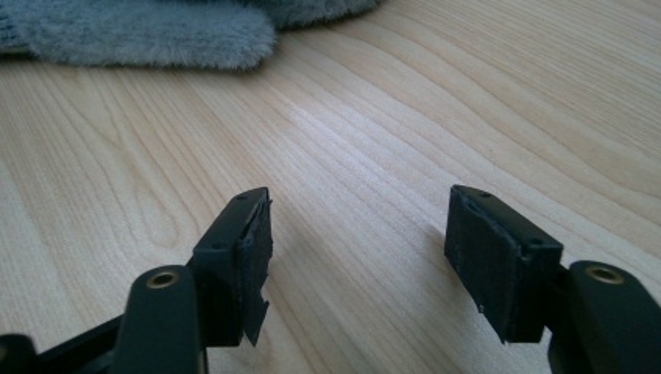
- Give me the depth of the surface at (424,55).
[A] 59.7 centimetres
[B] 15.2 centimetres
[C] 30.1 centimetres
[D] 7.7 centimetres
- B
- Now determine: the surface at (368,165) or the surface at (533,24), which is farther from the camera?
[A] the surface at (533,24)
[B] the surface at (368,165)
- A
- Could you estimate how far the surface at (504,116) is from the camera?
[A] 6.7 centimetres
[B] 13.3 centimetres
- B
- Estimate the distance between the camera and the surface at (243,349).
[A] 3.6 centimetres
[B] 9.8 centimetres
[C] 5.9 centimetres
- B
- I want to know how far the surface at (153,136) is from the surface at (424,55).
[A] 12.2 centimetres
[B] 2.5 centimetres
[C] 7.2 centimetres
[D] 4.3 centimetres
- A
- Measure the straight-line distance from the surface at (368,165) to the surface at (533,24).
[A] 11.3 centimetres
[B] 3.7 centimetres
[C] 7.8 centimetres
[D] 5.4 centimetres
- A
